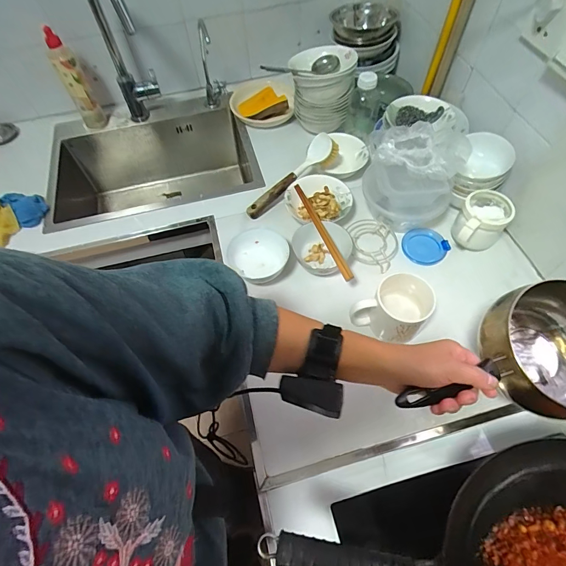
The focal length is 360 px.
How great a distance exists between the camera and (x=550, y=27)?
1.778 feet

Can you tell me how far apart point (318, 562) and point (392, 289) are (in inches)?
15.64

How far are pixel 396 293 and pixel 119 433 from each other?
0.48 metres

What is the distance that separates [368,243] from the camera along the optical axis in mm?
732

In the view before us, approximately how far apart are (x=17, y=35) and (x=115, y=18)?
220 millimetres

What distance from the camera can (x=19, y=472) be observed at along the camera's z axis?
0.19 meters

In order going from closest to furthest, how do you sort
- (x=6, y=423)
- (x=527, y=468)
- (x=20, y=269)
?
(x=6, y=423), (x=20, y=269), (x=527, y=468)

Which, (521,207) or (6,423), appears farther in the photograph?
(521,207)

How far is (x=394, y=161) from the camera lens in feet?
2.02

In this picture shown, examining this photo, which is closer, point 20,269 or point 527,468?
point 20,269

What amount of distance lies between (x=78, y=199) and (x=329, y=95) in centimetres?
77.8

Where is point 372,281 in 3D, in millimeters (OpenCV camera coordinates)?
(170, -3, 684)

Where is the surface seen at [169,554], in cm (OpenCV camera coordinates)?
(-8.4, 20.1, 26.6)

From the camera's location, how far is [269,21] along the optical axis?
2.955ft

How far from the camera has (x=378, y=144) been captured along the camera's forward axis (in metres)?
0.64

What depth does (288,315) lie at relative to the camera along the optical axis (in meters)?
0.41

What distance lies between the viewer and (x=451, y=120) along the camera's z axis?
738 millimetres

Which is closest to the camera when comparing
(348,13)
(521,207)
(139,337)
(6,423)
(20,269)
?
(6,423)

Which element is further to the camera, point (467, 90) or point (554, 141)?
point (467, 90)

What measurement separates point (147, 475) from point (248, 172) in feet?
3.17

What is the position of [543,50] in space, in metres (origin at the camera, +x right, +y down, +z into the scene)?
(0.409, -0.365, 0.562)

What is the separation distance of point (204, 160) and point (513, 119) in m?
0.77

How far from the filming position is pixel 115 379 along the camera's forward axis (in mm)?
287
